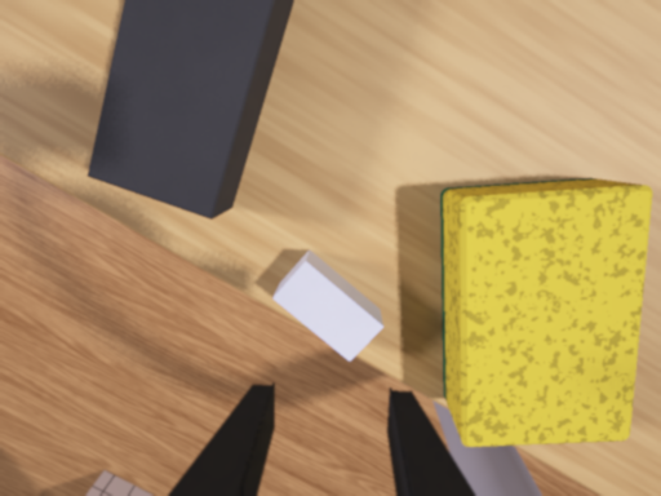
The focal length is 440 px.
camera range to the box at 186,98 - 16.5cm
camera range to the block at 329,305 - 19.6cm
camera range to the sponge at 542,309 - 17.4cm
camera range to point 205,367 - 103.9cm
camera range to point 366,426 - 106.1cm
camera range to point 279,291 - 19.5cm
